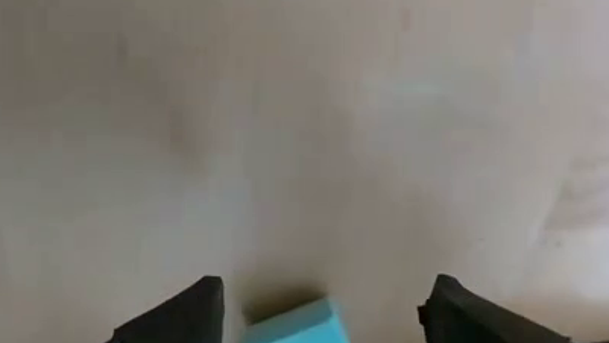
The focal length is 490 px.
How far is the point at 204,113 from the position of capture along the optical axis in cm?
11.3

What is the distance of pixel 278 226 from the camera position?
0.447ft

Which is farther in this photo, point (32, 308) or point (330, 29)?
point (32, 308)

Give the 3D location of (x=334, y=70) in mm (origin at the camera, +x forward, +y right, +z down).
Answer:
(116, 7, -23)

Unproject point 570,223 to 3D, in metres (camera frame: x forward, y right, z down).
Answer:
(0.163, 0.087, 0.017)

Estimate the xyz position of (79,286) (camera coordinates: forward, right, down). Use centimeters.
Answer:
(13.1, -6.2, 3.2)

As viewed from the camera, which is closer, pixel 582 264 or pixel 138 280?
pixel 138 280

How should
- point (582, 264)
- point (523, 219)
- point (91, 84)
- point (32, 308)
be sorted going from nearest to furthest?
point (91, 84) → point (32, 308) → point (523, 219) → point (582, 264)

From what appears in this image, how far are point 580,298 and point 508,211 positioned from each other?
0.066 meters

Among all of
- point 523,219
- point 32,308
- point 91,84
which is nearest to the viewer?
point 91,84

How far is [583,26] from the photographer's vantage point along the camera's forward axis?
125mm

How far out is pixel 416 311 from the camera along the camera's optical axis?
0.171 m

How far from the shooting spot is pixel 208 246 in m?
0.134

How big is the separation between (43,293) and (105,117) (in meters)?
0.057

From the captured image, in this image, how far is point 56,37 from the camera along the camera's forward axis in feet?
0.320

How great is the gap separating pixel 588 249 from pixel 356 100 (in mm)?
110

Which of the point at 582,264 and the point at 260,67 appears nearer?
the point at 260,67

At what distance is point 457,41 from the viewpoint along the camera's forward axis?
4.68 inches

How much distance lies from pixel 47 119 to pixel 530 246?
0.148 metres

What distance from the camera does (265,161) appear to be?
0.407 feet

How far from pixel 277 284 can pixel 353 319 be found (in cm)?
3.4

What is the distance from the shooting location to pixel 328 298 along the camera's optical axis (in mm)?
156

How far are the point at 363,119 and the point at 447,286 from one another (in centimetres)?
4.5
